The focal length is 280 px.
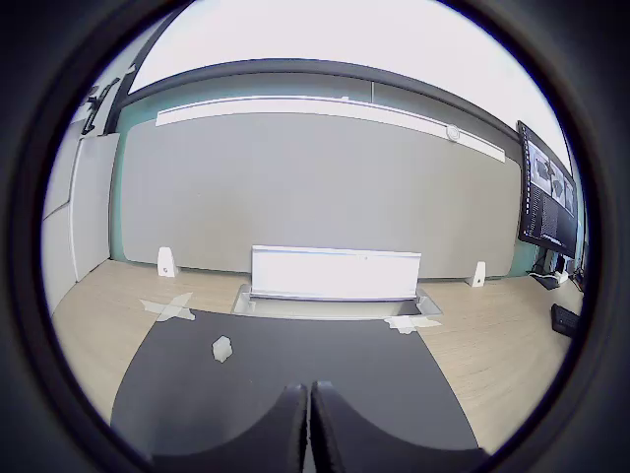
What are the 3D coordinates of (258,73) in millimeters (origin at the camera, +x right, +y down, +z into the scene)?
(-122, -351, 443)

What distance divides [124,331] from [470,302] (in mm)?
630

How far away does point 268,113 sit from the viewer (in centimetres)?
42.7

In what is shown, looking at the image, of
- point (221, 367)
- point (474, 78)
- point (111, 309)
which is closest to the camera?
point (221, 367)

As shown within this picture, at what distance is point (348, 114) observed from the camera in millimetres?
436

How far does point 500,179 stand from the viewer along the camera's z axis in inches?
19.17

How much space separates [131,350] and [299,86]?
1.785 ft

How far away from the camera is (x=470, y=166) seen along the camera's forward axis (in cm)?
47.5

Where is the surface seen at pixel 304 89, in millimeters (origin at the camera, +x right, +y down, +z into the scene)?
(-25, -302, 459)

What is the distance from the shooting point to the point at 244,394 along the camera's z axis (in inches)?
9.29

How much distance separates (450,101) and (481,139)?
0.11 m

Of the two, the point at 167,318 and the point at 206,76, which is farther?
the point at 206,76

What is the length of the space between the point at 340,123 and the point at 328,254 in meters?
0.23

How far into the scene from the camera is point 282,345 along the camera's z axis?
33.5cm

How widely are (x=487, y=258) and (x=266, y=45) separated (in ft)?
2.29

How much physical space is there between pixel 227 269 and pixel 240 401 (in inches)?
12.45

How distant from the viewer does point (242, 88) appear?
17.74 inches

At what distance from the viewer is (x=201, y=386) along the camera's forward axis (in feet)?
0.75

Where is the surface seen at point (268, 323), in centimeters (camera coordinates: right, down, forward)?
(-7.1, 11.4, 38.3)

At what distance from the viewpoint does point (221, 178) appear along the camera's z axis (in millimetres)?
455

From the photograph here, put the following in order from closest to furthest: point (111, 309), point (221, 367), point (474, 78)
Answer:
1. point (221, 367)
2. point (111, 309)
3. point (474, 78)
